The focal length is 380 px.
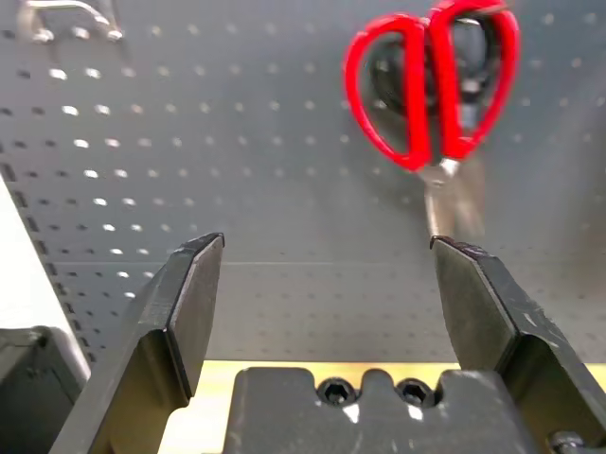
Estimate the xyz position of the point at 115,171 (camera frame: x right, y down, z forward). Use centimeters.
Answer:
(-14.1, -4.1, 28.3)

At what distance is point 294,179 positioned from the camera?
281 millimetres

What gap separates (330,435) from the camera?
0.058m

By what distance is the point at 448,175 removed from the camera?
25.6 centimetres

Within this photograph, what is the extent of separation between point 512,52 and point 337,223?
0.159 meters

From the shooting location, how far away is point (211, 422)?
0.329 metres

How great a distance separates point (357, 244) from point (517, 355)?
223mm

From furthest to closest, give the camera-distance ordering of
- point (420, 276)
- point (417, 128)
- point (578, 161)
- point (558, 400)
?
1. point (420, 276)
2. point (578, 161)
3. point (417, 128)
4. point (558, 400)

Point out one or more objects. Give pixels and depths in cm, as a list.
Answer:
- scissors (431,85): 21.5 cm

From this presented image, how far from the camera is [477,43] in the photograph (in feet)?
0.679

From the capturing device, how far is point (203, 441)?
1.032 feet

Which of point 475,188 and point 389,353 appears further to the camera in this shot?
point 389,353

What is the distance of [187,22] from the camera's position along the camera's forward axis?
23.1cm

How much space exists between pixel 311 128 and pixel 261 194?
6.4 centimetres

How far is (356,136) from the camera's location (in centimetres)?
26.3

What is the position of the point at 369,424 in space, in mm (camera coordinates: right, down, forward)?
(11, 32, 60)

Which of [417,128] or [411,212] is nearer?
[417,128]

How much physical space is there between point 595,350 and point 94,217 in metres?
0.475
